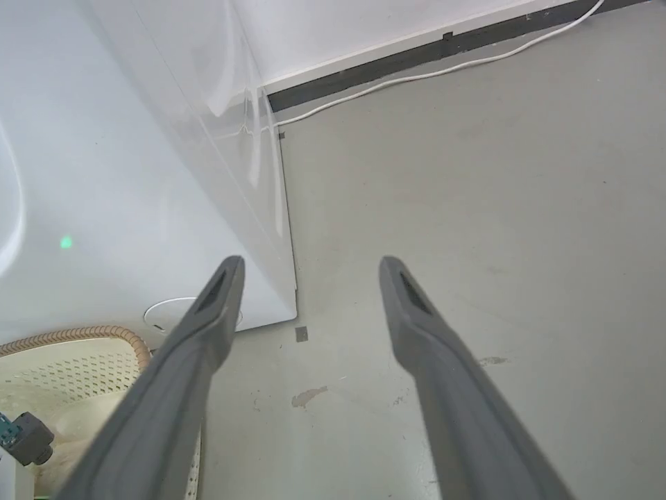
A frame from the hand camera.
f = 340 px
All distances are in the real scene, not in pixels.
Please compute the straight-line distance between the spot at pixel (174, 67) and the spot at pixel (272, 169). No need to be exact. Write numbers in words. Thirty-one centimetres
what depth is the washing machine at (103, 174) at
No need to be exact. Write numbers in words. Twenty-one centimetres
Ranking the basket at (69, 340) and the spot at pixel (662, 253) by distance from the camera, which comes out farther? The spot at pixel (662, 253)
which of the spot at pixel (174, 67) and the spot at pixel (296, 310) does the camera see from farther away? The spot at pixel (296, 310)
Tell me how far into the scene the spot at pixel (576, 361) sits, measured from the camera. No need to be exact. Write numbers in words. Thirty-nine centimetres
